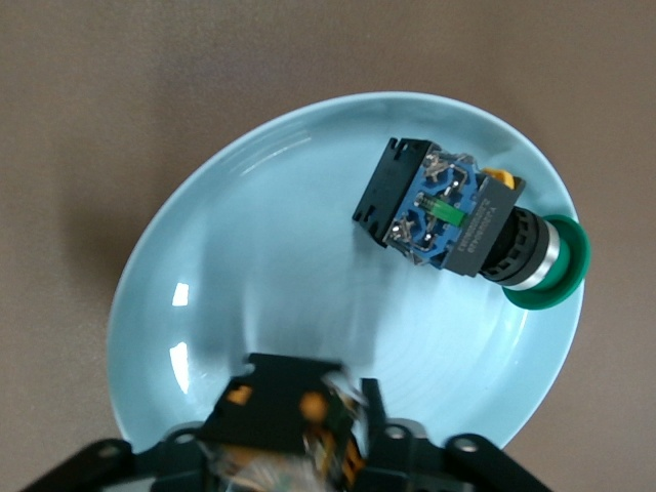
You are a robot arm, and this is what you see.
<question>Is it the case that the surface at column 291, row 279 lies farther from the camera than the surface at column 579, row 211? (yes/no)</question>
<answer>No.</answer>
<question>Could you figure out which of the surface at column 209, row 104 and the surface at column 505, row 460 is farther away?</question>
<answer>The surface at column 209, row 104.</answer>
<question>What's the depth to the surface at column 622, row 232 (centimeters)?</question>
<answer>About 19 cm.</answer>
<question>Quick one: the surface at column 331, row 350 or the surface at column 53, row 317, which is farther out from the camera?</question>
<answer>The surface at column 331, row 350.</answer>
<question>Let me check the distance from the surface at column 53, row 317 to the surface at column 579, row 211. Answer in centimeters.</question>
<answer>About 21 cm.</answer>
